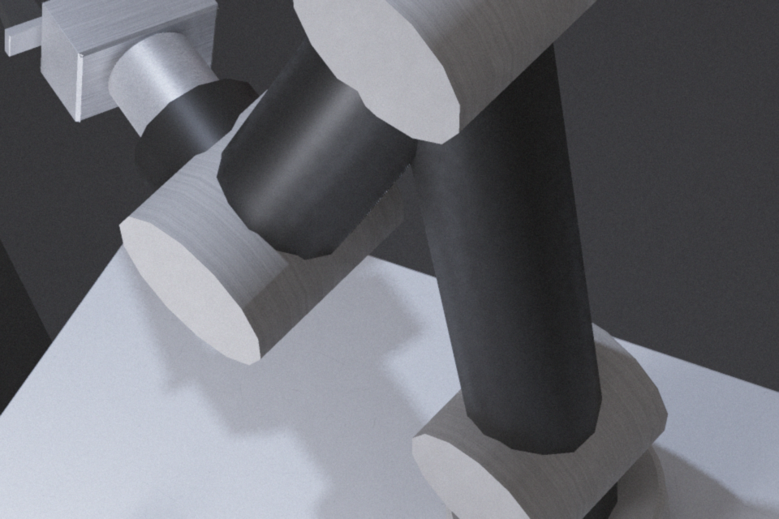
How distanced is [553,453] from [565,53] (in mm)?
1530

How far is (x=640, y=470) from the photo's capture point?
1.482 metres

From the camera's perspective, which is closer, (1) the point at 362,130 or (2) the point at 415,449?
(1) the point at 362,130

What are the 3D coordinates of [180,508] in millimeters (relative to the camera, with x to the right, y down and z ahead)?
(-133, 159, 1569)

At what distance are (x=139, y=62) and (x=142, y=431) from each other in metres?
0.360

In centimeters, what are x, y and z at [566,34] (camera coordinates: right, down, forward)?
(20.8, -26.4, 288.4)

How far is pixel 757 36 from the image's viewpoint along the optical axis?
2.827 meters

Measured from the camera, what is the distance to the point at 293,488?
5.127ft

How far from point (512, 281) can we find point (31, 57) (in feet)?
6.139

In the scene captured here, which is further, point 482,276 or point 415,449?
point 415,449

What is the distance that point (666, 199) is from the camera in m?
2.708

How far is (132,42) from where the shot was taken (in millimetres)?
1335

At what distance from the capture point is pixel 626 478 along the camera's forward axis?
148.1 cm

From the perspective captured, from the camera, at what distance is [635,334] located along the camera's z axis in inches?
102.61

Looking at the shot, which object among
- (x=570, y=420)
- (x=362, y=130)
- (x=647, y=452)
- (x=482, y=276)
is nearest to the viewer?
(x=362, y=130)

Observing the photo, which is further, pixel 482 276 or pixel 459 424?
pixel 459 424

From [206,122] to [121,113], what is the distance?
5.480 feet

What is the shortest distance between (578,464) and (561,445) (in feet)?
0.065

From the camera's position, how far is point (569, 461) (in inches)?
54.54

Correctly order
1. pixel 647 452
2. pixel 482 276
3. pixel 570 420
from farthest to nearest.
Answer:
1. pixel 647 452
2. pixel 570 420
3. pixel 482 276

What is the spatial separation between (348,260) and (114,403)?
1.293 feet

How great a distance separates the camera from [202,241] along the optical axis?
4.053 feet

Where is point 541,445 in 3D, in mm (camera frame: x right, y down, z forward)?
(85, 104, 1369)
